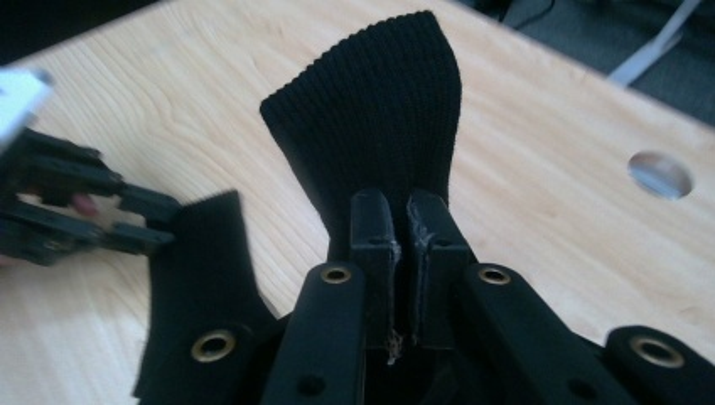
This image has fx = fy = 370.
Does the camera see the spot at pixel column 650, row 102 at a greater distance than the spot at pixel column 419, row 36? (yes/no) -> yes
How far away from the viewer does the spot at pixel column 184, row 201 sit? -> 30.1 cm
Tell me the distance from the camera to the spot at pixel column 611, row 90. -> 36.8 cm
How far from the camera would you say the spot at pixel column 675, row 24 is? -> 127.4 cm
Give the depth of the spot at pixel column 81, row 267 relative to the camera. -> 26.9 cm
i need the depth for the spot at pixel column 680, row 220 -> 28.7 cm
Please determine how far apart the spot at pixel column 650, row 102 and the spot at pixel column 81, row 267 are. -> 52.2 cm
